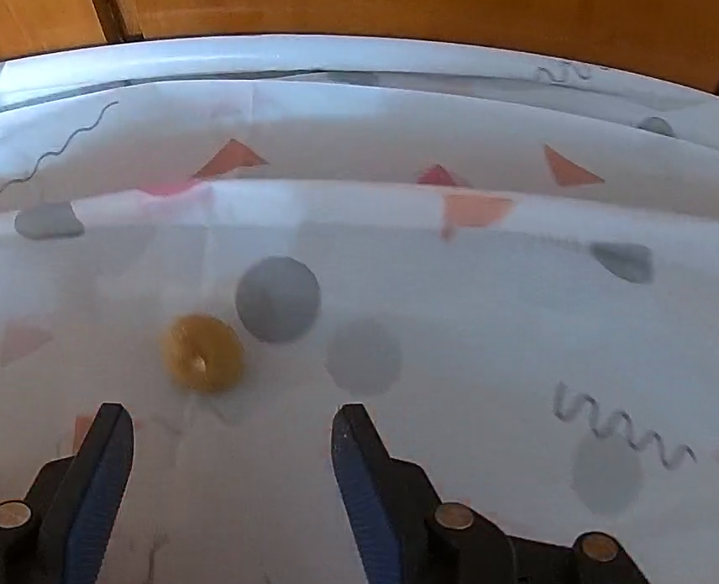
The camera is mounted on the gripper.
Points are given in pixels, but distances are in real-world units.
> How far is the spot at pixel column 262, row 239 to the spot at pixel column 47, row 257?
About 8.2 centimeters
> Which is nearest the camera out of the spot at pixel column 609, row 407 and the spot at pixel column 548, row 48?
The spot at pixel column 609, row 407
> Could you work out the distance between the spot at pixel column 609, row 407 and the spot at pixel column 314, row 449?
About 10.4 centimeters
> In this picture, how far from the camera is the spot at pixel column 595, row 340?
About 17.3 centimeters
